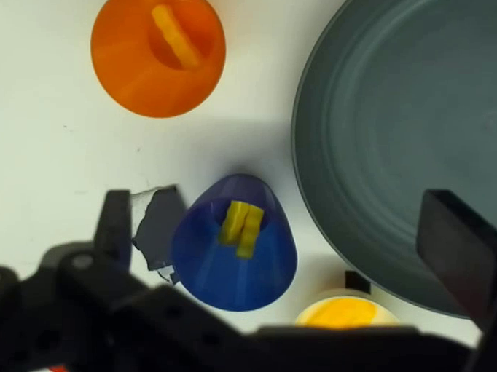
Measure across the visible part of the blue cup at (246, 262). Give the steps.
True span: about 8.2 cm
Opposite edges: (196, 199), (276, 299)
Span in the image = sqrt((276 - 196)^2 + (299 - 199)^2) = 128 px
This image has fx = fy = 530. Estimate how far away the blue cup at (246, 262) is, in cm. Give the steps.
Depth = focal length * true span / span in the image = 530 * 8.2 / 128 = 34.0 cm
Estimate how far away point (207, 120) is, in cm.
39.1
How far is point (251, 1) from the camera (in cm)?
36.1
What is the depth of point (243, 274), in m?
0.362
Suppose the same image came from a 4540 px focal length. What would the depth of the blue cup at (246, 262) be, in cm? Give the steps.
Depth = focal length * true span / span in the image = 4540 * 8.2 / 128 = 290.8 cm
